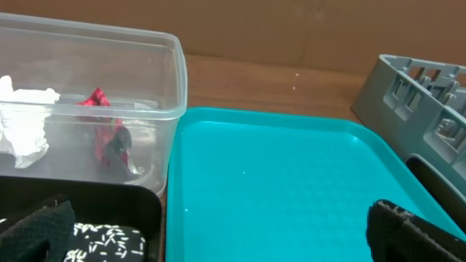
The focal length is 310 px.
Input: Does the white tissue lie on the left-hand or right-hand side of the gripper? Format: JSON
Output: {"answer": "left"}
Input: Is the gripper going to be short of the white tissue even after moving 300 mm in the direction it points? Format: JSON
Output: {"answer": false}
